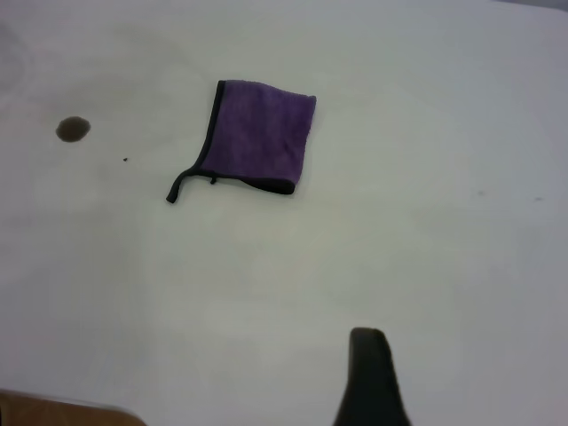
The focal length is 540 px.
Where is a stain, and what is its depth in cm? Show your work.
Pixel: (72, 129)
Edge pixels: (61, 140), (83, 118)
Apparent span = √((83 − 61)² + (140 − 118)²) = 31 px
Physical span ≈ 3.3 cm
Distance from the camera = focal length × physical span / apparent span = 540 × 3.3 / 31 = 57.5 cm
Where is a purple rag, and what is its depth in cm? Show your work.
Pixel: (261, 122)
Edge pixels: (205, 140), (302, 164)
Apparent span = √((302 − 205)² + (164 − 140)²) = 100 px
Physical span ≈ 10.6 cm
Distance from the camera = focal length × physical span / apparent span = 540 × 10.6 / 100 = 57.2 cm
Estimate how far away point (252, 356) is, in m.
0.466
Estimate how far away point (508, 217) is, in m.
0.545
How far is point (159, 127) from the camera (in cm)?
59.2
